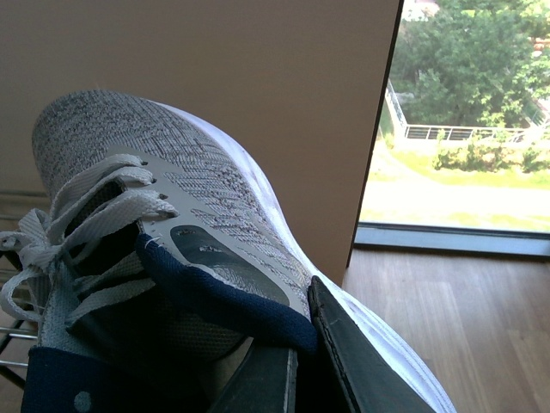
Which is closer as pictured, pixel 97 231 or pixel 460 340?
pixel 97 231

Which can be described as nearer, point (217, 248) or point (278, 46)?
point (217, 248)

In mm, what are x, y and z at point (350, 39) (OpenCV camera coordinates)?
(88, -200, 398)

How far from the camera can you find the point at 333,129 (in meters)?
0.47

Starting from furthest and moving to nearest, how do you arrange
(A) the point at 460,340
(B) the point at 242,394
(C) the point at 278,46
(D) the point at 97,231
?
(A) the point at 460,340, (C) the point at 278,46, (D) the point at 97,231, (B) the point at 242,394

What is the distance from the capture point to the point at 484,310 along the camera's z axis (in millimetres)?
1000

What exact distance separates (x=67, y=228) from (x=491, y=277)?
1.26m

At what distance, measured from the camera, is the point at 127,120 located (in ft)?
0.54

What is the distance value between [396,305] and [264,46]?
0.85 metres

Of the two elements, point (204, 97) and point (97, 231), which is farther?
point (204, 97)

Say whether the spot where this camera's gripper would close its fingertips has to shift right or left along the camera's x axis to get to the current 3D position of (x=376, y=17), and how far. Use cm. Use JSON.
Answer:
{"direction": "right", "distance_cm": 10.7}

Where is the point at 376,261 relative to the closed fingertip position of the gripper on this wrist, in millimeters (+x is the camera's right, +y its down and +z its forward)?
(333, 147, 1044)

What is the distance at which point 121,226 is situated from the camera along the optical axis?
11.4 centimetres

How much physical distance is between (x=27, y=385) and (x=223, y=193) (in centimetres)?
8.4

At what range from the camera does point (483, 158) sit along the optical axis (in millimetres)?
1141

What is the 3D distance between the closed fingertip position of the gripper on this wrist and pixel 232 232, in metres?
0.03

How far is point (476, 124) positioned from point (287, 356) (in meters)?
1.22

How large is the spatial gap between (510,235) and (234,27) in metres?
1.28

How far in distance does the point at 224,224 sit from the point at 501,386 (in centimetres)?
98.7

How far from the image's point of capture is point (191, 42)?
412mm

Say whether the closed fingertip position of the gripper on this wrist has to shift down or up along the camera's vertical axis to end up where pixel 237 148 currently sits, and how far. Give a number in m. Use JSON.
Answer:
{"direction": "up", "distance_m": 0.054}

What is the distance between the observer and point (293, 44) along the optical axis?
1.329ft

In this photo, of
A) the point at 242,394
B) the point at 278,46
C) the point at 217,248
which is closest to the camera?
the point at 242,394

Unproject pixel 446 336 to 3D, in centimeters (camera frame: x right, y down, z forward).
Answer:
(46.4, 34.2, 91.9)

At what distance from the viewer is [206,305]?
73mm

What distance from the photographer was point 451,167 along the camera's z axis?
1.18m

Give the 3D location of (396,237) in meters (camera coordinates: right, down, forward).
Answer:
(0.442, 0.097, 1.244)
